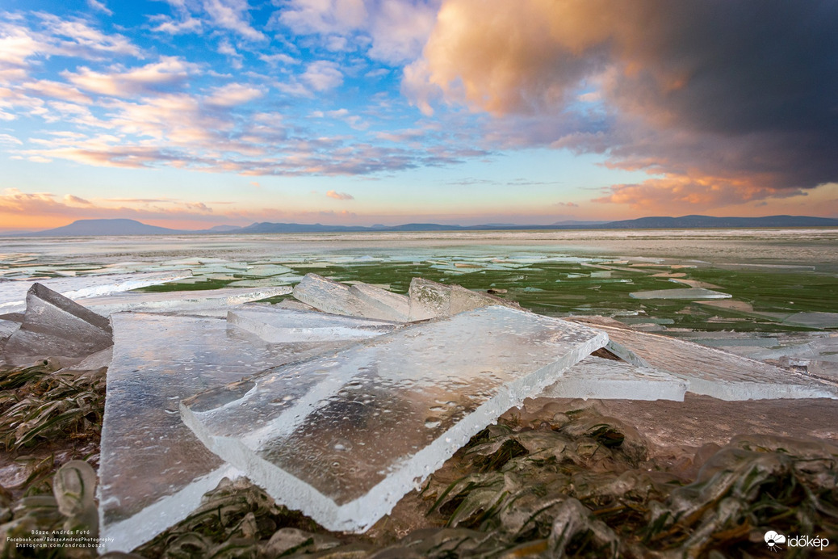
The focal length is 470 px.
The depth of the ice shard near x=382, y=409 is 25.6 in.
